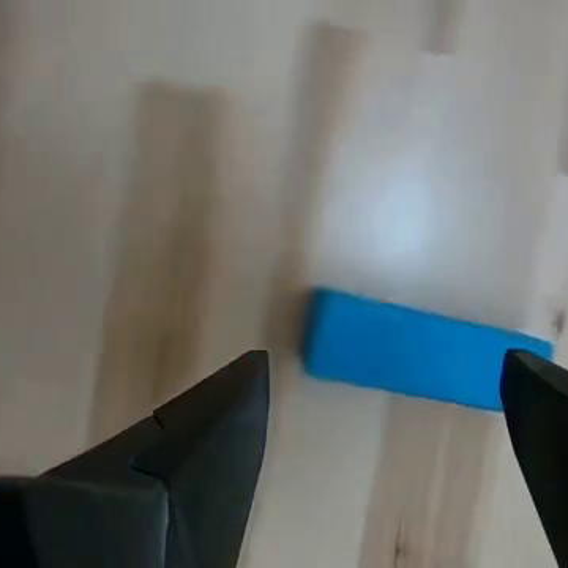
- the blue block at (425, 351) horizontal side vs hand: Right
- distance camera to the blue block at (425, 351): 6.0 inches
